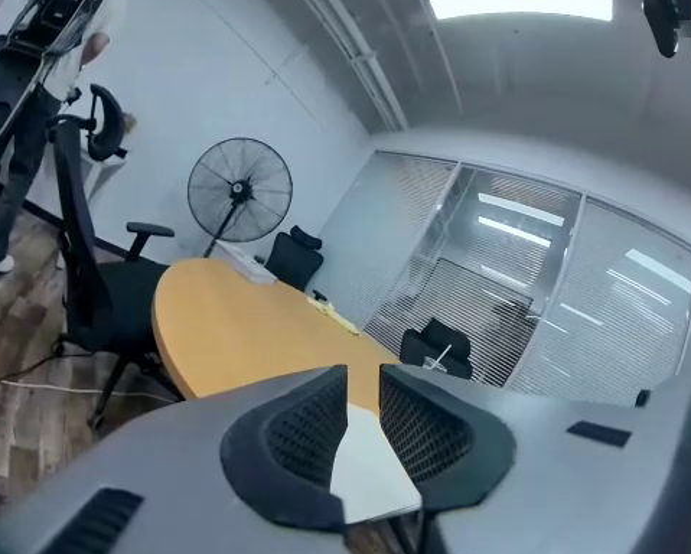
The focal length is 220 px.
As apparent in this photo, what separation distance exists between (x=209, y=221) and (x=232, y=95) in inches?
44.99

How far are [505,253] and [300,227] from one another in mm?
1993

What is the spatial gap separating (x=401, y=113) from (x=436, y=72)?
735mm

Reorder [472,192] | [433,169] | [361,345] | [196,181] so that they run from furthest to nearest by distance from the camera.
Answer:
1. [433,169]
2. [472,192]
3. [196,181]
4. [361,345]

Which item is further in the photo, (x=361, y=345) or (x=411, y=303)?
(x=411, y=303)

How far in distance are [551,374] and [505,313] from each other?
0.494 metres

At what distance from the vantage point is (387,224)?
194.6 centimetres

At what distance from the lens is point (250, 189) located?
151.6 centimetres

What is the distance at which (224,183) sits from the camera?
140.4 cm

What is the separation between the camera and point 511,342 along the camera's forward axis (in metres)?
1.171

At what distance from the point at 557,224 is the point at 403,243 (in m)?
1.237

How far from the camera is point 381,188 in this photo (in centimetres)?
213.2

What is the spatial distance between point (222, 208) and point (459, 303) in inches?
73.90

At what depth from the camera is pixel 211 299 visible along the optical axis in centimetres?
50.2

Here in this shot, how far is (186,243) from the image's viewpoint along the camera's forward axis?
1745mm

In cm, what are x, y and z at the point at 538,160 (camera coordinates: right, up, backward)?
(161.0, 95.1, -126.6)

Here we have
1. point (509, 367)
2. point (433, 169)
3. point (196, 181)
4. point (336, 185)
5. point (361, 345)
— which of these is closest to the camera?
point (361, 345)

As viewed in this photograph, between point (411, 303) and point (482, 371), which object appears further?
point (411, 303)

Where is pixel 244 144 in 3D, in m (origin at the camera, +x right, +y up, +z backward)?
(-0.740, 0.929, -1.331)

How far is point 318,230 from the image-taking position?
2.522 metres

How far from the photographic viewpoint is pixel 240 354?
0.390 metres

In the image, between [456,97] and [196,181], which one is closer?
[196,181]

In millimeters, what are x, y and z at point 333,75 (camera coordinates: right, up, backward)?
(-169, 2220, -1844)
